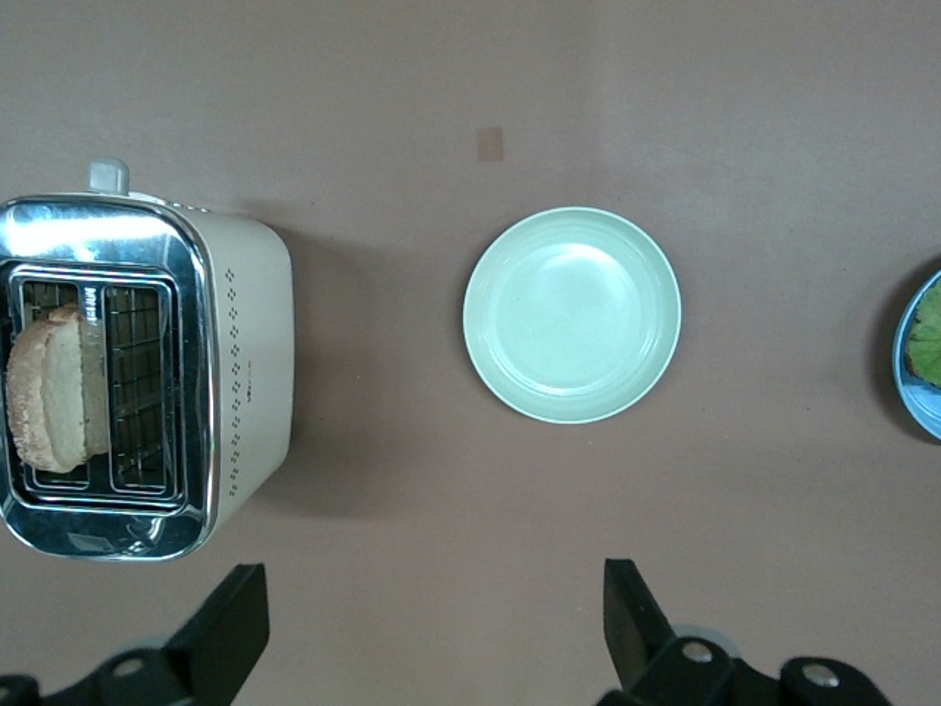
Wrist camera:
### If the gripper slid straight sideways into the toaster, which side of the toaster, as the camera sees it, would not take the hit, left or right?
Left.

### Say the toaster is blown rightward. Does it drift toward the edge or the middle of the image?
The middle.

